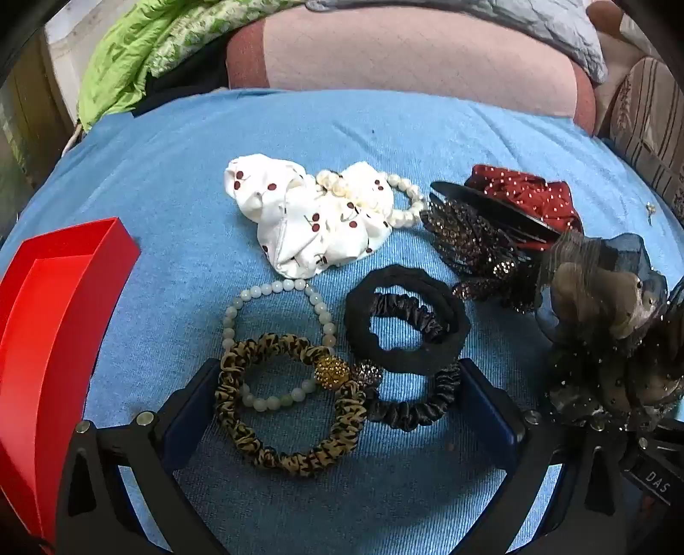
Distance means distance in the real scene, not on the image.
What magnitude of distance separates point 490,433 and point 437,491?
3.4 centimetres

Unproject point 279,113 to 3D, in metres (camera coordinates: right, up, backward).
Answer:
(-0.063, 0.178, -0.224)

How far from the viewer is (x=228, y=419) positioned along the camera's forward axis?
3.37 inches

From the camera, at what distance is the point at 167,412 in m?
0.064

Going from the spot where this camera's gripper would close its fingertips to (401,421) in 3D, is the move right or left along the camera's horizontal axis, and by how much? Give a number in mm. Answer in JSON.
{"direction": "right", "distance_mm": 23}

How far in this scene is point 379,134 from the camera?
0.186 m

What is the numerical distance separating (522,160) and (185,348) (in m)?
0.268

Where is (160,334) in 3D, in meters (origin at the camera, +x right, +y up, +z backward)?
(-0.095, -0.026, -0.113)

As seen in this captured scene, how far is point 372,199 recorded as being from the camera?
0.425 ft

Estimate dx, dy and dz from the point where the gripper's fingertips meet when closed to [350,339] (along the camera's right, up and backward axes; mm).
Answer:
(4, 12, 25)

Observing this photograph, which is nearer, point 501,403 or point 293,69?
point 501,403

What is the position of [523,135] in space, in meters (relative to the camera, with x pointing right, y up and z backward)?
(0.203, 0.166, -0.202)

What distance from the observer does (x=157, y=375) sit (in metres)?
0.101

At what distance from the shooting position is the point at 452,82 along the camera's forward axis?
32.5cm

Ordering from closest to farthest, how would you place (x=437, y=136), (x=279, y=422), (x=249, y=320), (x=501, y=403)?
(x=501, y=403)
(x=279, y=422)
(x=249, y=320)
(x=437, y=136)

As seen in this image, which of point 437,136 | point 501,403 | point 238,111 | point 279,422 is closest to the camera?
point 501,403

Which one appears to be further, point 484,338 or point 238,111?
point 238,111

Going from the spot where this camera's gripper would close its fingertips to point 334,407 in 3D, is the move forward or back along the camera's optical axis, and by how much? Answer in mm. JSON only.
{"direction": "back", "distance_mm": 34}

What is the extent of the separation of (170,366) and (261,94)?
1.281 feet

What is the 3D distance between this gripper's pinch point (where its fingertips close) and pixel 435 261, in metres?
0.069

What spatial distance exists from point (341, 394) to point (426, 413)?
0.034 metres

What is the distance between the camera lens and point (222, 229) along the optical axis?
0.149 meters

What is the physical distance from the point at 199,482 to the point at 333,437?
0.210 ft

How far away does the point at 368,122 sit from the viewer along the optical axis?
197mm

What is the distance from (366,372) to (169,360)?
9.5cm

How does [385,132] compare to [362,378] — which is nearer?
[362,378]

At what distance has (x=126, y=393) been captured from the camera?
93 mm
